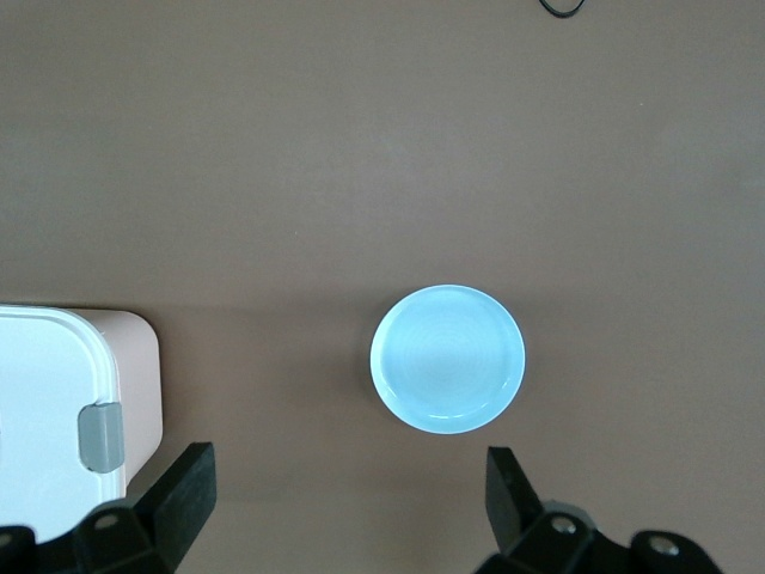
<question>The light blue plate at [447, 359] on the left side of the tool? (yes/no)</question>
<answer>No.</answer>
<question>The white container at [80, 400] on the left side of the tool? (yes/no)</question>
<answer>Yes.</answer>
<question>What's the z-distance of the white container at [80, 400] from the camera in centimetres? Leave out the unit.</question>
<answer>42.5</answer>
<question>Quick check: fingertips to the light blue plate at [447, 359], along the approach axis, how far in centimetres? Leave out the unit.</question>
<answer>39.7</answer>
